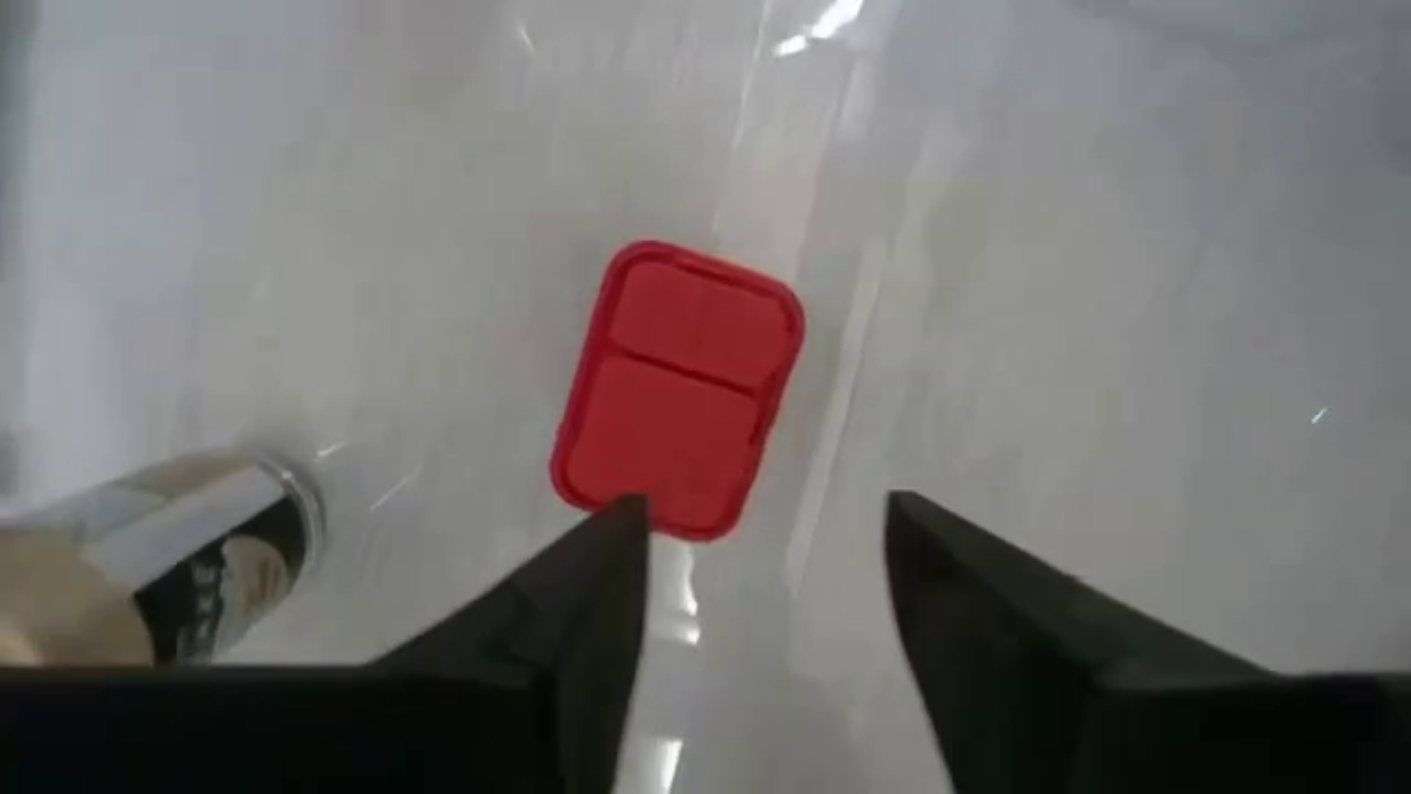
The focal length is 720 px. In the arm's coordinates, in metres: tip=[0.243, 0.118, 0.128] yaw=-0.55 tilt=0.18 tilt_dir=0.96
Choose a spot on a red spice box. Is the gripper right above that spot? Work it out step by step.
Red spice box: at (673, 393)
Going straight down, the gripper lands at: (750, 436)
Offset right in the picture ≈ -0.018 m
Offset up in the picture ≈ 0.011 m
Picture right, in the arm's axes = (cos(yaw), sin(yaw)) = (cos(-0.55), sin(-0.55)) = (0.853, -0.523)
Picture up, in the arm's axes = (-sin(yaw), cos(yaw)) = (0.523, 0.853)
Move = offset right * picture right + offset up * picture up = -0.018 * (0.853, -0.523) + 0.011 * (0.523, 0.853) = (-0.010, 0.019) m
Target = tip + move = (0.243, 0.118) + (-0.010, 0.019) = (0.233, 0.137) m
Distance to move = sqrt((-0.010)^2 + 0.019^2) = 0.021 m
Lined up (within 0.02 m)? 0.021 >= 0.02, so no
